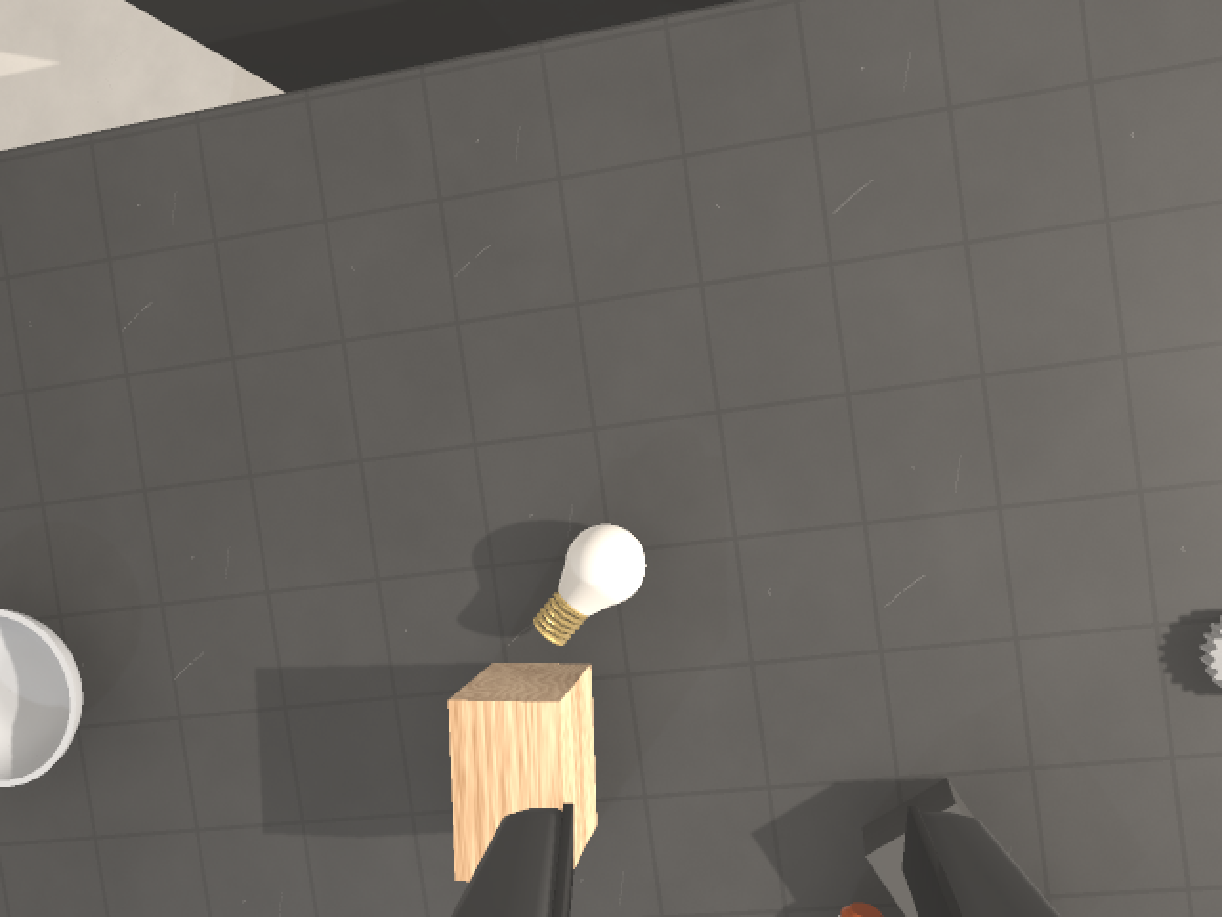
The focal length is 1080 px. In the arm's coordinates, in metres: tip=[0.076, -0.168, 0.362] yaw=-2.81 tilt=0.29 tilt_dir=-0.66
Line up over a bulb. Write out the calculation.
Bulb: at (592, 579)
Going straight down, the gripper lands at: (796, 495)
Gap right in the picture ≈ -0.077 m
Gap up in the picture ≈ -0.032 m
Picture right, in the arm's axes = (cos(yaw), sin(yaw)) = (cos(-2.81), sin(-2.81)) = (-0.946, -0.326)
Picture up, in the arm's axes = (-sin(yaw), cos(yaw)) = (0.326, -0.946)
Move = gap right × picture right + gap up × picture up = -0.077 × (-0.946, -0.326) + (-0.032) × (0.326, -0.946) = (0.062, 0.055) m
Goal = tip + move = (0.076, -0.168) + (0.062, 0.055) = (0.138, -0.113) m
Length of the move = √(0.062² + 0.055²) = 0.083 m
Lined up before moving (within 0.02 m)? 0.083 ≥ 0.02, so no
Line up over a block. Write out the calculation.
Block: at (520, 751)
Going straight down, the gripper lands at: (796, 495)
Gap right in the picture ≈ -0.098 m
Gap up in the picture ≈ -0.092 m
Picture right, in the arm's axes = (cos(yaw), sin(yaw)) = (cos(-2.81), sin(-2.81)) = (-0.946, -0.326)
Picture up, in the arm's axes = (-sin(yaw), cos(yaw)) = (0.326, -0.946)
Move = gap right × picture right + gap up × picture up = -0.098 × (-0.946, -0.326) + (-0.092) × (0.326, -0.946) = (0.063, 0.119) m
Goal = tip + move = (0.076, -0.168) + (0.063, 0.119) = (0.139, -0.049) m
Length of the move = √(0.063² + 0.119²) = 0.135 m
Lined up before moving (within 0.02 m)? 0.135 ≥ 0.02, so no
